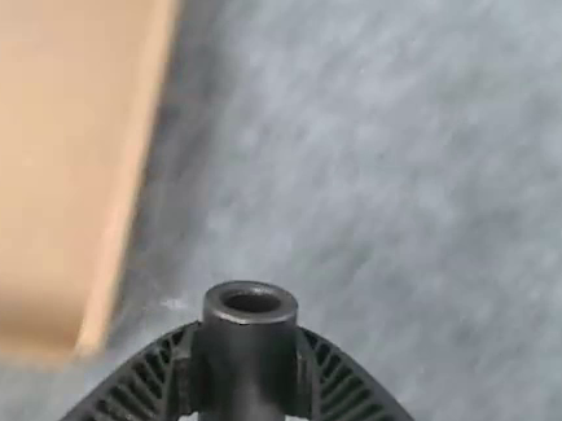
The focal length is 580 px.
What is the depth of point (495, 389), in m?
0.21
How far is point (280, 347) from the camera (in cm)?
11.0
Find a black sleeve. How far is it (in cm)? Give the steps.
Location: (246, 385)
Endpoints: (189, 386), (302, 367)
Size in the image = sqrt((302 - 189)**2 + (386 - 367)**2) = 115 px
Real size ~ 2.2 cm
Depth = focal length * real size / size in the image = 580 * 2.2 / 115 = 11.1 cm
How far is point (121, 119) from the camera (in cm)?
20.5
